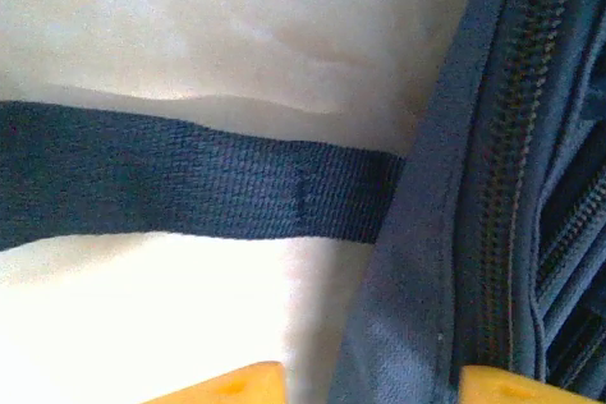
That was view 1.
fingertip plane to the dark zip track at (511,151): 1.1 cm
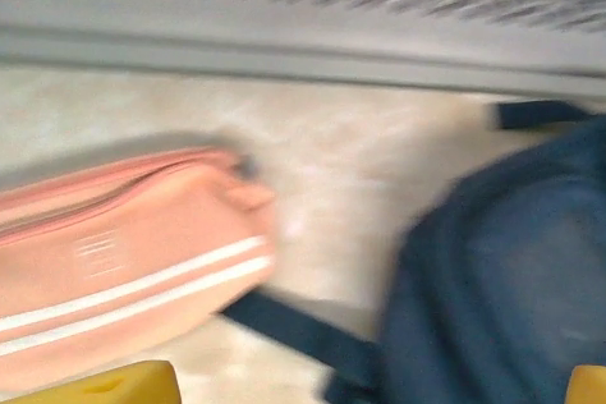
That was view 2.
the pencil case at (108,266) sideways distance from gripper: Left 16.0 cm
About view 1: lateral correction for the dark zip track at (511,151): Right 2.3 cm
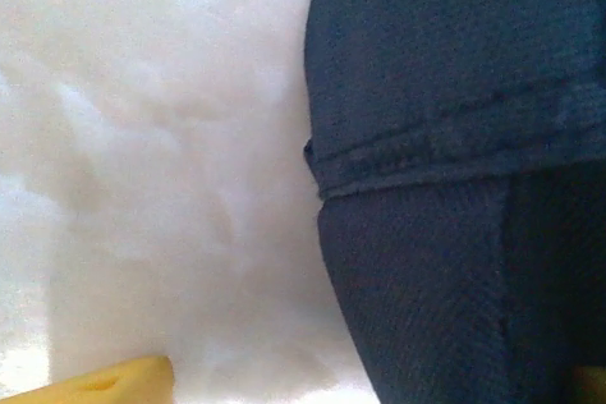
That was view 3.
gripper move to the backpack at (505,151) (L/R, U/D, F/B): Right 1.5 cm; up 5.2 cm; back 1.3 cm
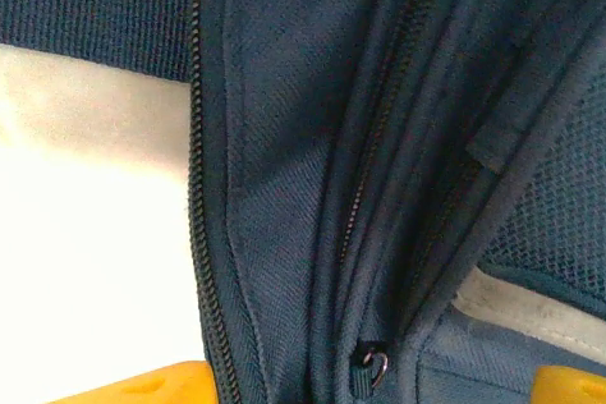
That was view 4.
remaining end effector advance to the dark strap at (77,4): 5.6 cm
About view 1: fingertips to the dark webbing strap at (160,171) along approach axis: 1.9 cm
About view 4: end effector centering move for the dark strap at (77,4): Left 7.0 cm; up 6.3 cm
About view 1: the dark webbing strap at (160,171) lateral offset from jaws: Left 4.1 cm
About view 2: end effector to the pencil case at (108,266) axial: 18.5 cm
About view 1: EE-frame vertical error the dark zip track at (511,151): Up 4.3 cm
